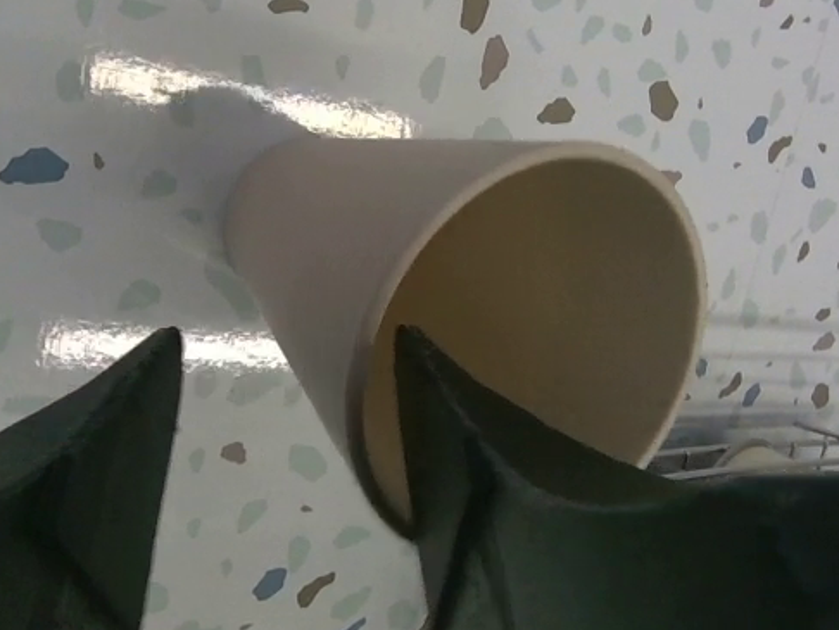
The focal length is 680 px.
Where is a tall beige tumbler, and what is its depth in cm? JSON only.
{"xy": [544, 259], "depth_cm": 17.2}
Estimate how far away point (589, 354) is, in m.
0.16
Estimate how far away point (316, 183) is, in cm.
16.4
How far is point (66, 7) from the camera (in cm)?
19.7
